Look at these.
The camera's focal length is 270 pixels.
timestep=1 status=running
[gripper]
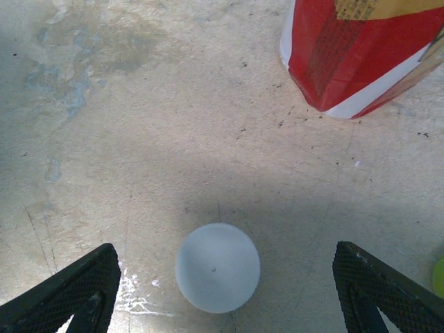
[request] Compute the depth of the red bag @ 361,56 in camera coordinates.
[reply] Approx. 0.099 meters.
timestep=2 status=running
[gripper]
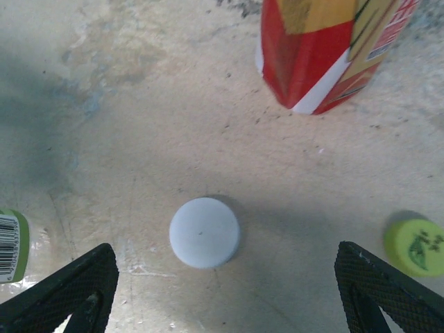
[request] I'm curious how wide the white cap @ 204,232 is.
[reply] Approx. 0.040 meters.
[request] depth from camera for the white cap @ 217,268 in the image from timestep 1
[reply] Approx. 0.126 meters.
